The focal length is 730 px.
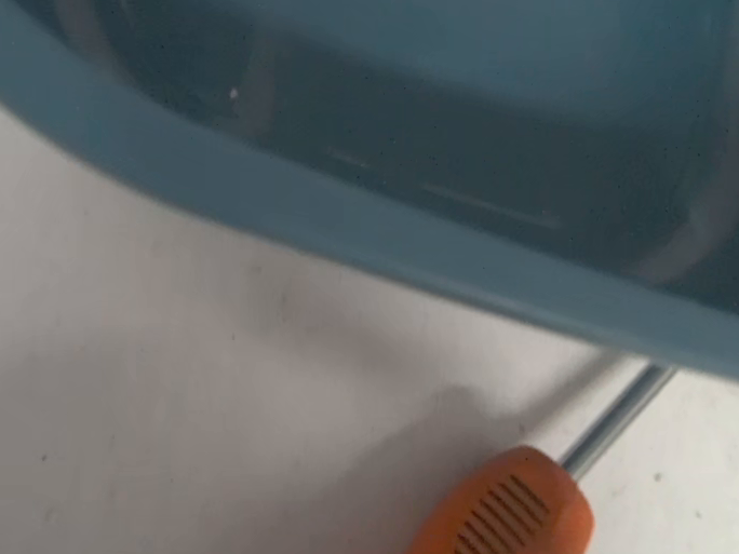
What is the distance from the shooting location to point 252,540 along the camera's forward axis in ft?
0.410

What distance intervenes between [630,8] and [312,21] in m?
0.070

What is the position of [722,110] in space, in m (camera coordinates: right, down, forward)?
(0.077, -0.035, 0.158)

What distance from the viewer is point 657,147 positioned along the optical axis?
0.499ft

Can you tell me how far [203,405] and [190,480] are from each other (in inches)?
0.44

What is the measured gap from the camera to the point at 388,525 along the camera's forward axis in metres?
0.133

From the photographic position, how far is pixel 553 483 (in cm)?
12.9

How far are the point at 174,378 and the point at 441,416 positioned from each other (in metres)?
0.049

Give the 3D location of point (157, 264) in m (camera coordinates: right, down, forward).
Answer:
(-0.035, -0.002, 0.121)

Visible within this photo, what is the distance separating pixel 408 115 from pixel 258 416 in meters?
0.058

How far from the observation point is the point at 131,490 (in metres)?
0.119

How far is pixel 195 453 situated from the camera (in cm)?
12.2

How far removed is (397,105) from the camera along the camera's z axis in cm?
13.3

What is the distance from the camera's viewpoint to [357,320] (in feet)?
0.433

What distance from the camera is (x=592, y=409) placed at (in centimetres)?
14.8

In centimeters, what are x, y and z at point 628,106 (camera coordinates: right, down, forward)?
(5.4, -3.4, 15.0)
